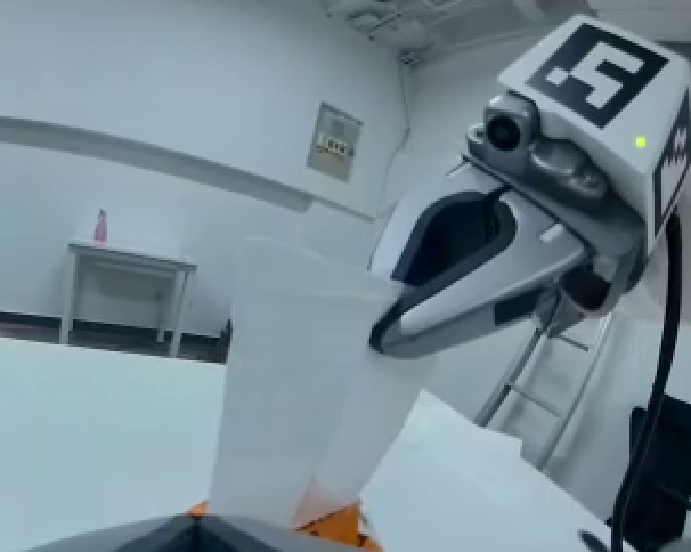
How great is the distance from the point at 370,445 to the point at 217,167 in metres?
2.392

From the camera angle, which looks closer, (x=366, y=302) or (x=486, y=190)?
(x=366, y=302)

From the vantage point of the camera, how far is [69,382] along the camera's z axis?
300 millimetres

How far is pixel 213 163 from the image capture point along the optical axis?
7.264 ft

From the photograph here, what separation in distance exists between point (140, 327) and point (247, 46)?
2.107m

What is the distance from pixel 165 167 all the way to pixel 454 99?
2171 mm

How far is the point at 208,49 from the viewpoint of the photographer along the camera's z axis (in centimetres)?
202.9

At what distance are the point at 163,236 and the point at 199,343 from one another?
0.865 m

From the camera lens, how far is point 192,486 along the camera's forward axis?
246 mm

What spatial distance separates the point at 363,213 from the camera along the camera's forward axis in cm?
302.6

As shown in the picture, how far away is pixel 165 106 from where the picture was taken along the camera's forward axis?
1932mm

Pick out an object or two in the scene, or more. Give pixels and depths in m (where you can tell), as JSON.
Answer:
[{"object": "box", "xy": [338, 523]}, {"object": "tissue", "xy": [295, 382], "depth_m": 0.138}]

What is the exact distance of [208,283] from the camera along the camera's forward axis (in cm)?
238.9

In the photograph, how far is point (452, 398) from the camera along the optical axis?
2293mm

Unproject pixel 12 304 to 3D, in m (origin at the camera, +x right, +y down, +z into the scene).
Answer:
(-2.076, 0.080, 1.529)

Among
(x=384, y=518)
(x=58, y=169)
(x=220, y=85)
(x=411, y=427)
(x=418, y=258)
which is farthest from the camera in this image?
(x=220, y=85)

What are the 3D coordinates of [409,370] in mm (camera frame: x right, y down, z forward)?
(38, 52, 205)

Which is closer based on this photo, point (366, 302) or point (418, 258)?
point (366, 302)
